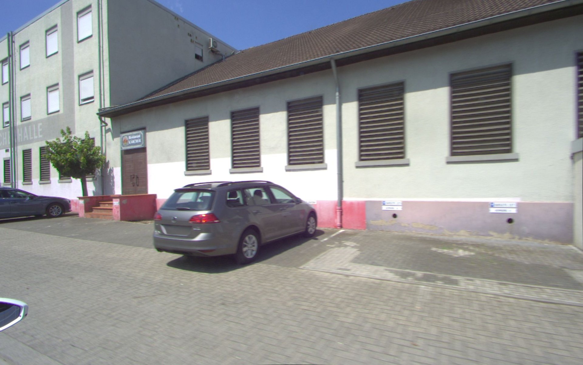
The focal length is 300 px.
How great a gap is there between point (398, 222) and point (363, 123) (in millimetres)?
2929

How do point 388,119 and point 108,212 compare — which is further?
point 108,212

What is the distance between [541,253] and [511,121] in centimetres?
295

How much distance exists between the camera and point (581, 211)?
622 centimetres

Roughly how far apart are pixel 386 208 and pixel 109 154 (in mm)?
13826

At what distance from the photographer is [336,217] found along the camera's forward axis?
29.8 feet

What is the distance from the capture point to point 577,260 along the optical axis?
17.9ft

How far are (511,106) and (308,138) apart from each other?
536cm

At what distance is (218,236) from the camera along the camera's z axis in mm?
4894

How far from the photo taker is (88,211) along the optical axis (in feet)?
43.5

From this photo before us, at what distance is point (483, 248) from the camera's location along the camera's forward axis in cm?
647

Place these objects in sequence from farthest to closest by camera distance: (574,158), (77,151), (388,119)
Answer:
(77,151)
(388,119)
(574,158)

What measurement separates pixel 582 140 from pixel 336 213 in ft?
19.1

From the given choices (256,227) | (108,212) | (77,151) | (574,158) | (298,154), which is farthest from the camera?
(77,151)

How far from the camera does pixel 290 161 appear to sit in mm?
9986

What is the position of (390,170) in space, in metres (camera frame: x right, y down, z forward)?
(2.78, -0.48, 8.37)

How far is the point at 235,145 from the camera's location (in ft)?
36.6

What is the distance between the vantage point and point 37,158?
18931mm

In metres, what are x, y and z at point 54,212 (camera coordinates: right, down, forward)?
(-11.16, 1.09, 14.02)

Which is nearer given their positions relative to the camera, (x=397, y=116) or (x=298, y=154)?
(x=397, y=116)

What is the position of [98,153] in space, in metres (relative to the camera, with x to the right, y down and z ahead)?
(-9.33, -1.60, 14.41)

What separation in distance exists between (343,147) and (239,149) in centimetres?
415
